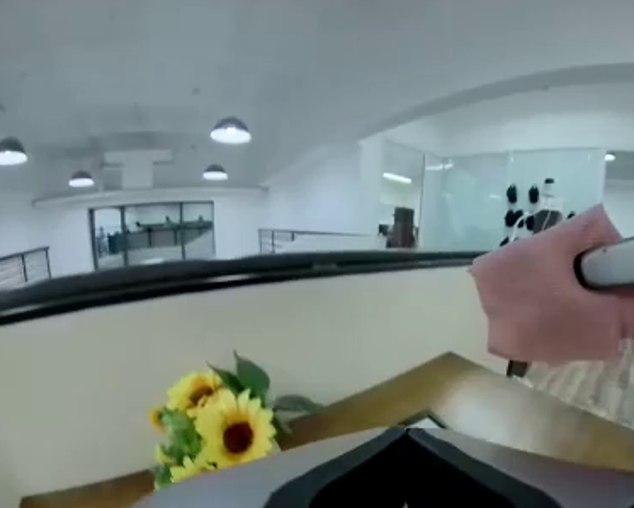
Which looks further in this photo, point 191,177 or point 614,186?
point 191,177

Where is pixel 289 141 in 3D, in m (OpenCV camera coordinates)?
(-0.530, -1.955, 4.588)

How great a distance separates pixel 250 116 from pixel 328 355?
4.884 meters

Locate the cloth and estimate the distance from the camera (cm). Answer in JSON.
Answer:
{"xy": [544, 306], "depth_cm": 12.1}

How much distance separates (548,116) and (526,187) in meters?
1.034

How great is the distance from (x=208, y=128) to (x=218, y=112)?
0.499 m

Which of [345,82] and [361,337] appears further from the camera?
[345,82]

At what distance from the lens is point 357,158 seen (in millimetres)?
3454

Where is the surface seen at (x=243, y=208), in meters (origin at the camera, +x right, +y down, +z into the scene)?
(-1.829, -1.150, 6.711)

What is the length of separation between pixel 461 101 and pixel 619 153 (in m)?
2.362

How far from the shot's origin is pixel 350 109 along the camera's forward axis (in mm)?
2976

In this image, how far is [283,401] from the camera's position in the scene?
0.331 meters

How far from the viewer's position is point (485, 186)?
10.880 ft

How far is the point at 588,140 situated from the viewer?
193.1 cm

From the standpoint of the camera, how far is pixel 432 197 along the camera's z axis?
13.196ft

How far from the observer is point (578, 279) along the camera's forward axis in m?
0.100

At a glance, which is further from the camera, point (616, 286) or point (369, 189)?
point (369, 189)

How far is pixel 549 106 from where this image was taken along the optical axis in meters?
2.279
